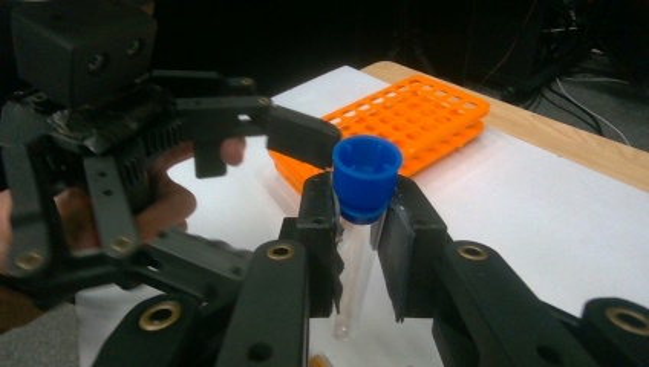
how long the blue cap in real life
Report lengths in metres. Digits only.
0.023
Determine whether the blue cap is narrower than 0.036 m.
yes
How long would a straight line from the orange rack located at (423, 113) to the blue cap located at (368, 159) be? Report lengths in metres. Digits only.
0.327
